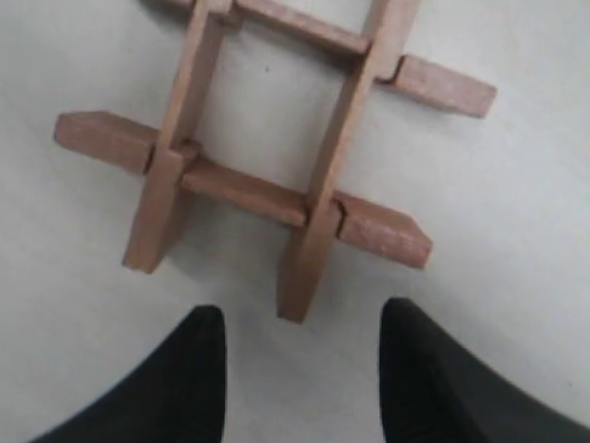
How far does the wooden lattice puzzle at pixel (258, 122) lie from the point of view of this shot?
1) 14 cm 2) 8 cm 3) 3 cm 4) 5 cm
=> 1
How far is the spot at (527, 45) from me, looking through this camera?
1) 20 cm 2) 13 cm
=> 2
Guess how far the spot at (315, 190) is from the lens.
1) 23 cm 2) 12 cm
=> 2
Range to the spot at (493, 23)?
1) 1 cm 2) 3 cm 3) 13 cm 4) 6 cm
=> 3
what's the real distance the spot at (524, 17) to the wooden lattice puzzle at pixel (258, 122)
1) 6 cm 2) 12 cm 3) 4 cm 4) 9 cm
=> 1
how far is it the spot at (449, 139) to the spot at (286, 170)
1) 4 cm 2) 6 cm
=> 1
